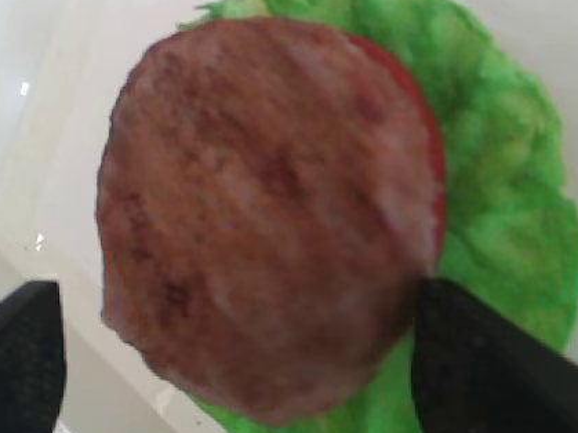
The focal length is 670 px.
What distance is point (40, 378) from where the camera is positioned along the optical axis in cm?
10.8

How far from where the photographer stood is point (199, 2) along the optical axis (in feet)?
0.660

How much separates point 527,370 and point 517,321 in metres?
0.057

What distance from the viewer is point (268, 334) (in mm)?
121

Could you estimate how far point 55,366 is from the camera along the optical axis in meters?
0.115

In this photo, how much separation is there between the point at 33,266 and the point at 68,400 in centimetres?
5.5

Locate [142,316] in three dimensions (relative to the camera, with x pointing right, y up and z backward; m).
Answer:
(-0.029, -0.020, -0.132)

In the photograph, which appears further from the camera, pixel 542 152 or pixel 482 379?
pixel 542 152

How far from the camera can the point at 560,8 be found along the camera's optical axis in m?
0.152

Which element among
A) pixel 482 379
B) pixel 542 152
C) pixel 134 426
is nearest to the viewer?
pixel 482 379

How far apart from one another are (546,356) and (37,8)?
8.04 inches

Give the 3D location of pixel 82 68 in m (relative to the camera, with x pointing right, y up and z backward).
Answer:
(-0.072, 0.052, -0.229)

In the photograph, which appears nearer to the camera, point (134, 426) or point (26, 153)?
point (134, 426)

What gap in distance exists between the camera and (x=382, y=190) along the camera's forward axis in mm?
119

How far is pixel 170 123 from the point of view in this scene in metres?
0.128

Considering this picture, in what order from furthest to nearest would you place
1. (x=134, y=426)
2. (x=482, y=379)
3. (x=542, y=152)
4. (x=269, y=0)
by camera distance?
(x=134, y=426) → (x=269, y=0) → (x=542, y=152) → (x=482, y=379)

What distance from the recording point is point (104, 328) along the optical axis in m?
0.232

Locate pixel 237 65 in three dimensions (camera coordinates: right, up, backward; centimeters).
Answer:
(-1.0, 2.8, -12.5)

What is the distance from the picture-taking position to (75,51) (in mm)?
230

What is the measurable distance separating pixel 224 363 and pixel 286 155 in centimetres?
4.0

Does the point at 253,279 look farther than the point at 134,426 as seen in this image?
No

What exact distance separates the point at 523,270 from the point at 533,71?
4.7cm

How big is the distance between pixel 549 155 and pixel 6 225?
0.200 meters
